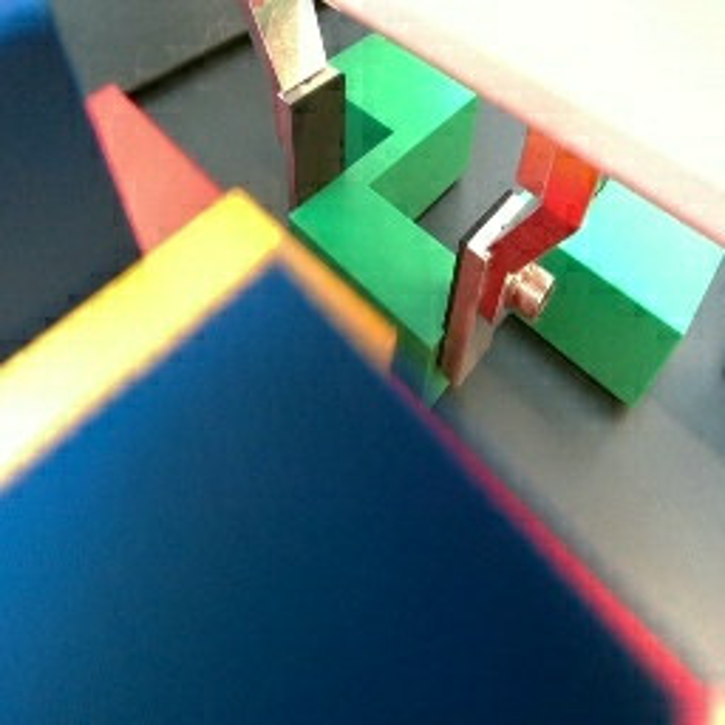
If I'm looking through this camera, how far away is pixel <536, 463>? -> 14 cm
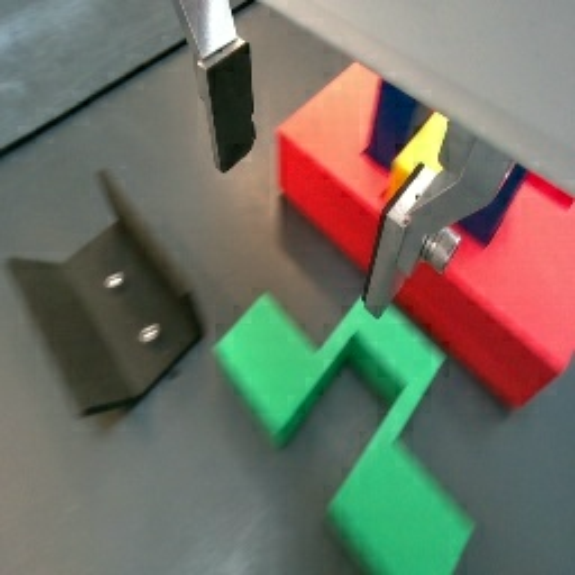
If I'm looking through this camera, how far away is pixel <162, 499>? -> 22 cm
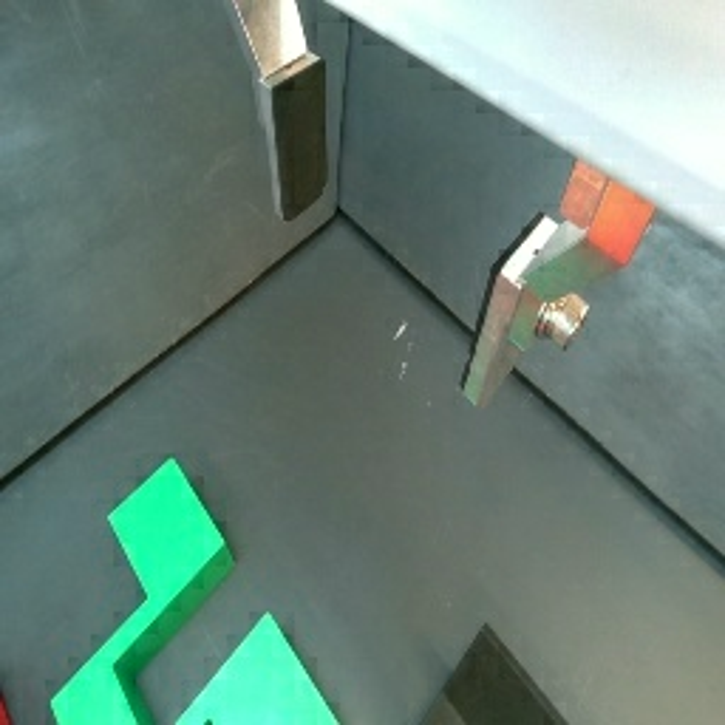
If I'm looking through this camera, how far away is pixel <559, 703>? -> 25 cm
